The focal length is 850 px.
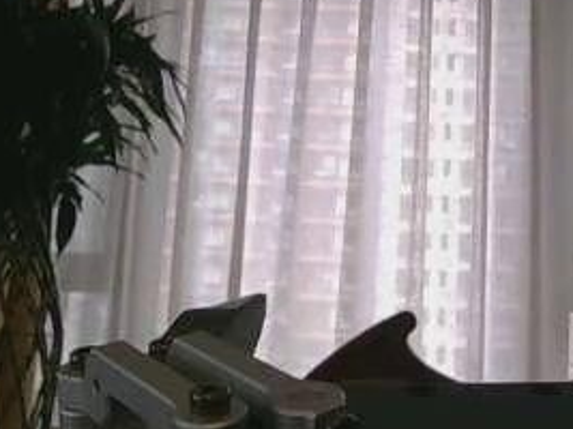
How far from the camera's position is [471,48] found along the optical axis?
2682mm

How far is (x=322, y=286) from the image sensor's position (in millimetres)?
2688

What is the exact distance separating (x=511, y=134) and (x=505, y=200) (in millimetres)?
217

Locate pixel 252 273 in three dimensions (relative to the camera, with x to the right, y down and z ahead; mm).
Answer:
(-98, 177, 2718)

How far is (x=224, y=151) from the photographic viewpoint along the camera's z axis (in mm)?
2759

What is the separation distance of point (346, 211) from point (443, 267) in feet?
1.149

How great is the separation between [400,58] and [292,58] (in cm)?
35.0

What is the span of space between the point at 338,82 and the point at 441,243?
0.614 m

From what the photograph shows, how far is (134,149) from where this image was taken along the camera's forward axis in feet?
8.797

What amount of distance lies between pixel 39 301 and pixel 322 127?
3.274 ft

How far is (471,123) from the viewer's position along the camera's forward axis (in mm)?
2665

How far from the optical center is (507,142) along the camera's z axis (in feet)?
8.683

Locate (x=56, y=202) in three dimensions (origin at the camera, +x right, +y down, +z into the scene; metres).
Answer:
(-0.566, -0.037, 2.248)

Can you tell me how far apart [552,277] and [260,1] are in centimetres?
130.1

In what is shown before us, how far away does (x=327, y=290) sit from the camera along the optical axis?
105.73 inches

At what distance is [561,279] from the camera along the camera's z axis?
2.598 m

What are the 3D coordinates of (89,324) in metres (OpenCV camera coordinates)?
(-0.600, 0.334, 2.817)

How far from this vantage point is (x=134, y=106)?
7.631 feet
